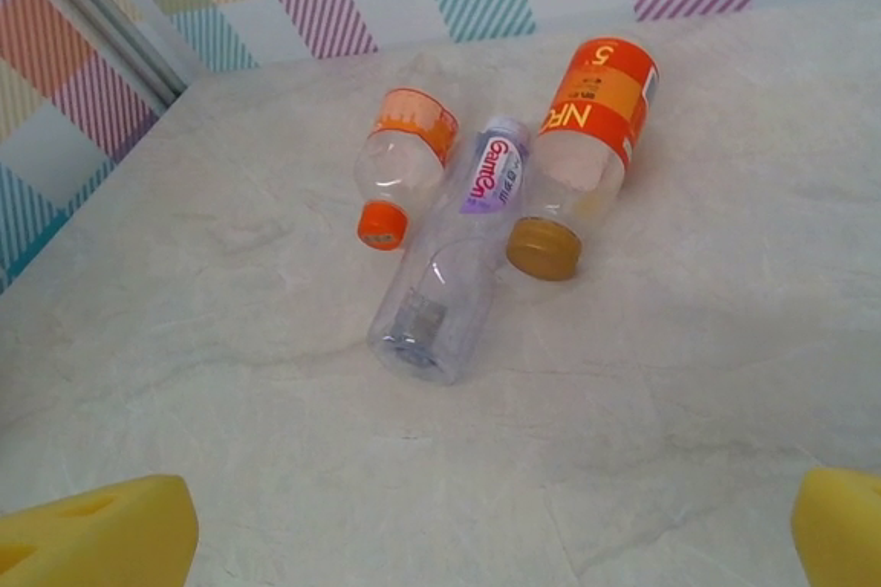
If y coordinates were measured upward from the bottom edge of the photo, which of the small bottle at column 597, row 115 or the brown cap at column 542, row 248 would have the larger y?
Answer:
the small bottle
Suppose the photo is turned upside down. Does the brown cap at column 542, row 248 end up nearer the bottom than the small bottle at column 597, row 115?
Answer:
no
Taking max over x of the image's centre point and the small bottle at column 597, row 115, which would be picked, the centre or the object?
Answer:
the object
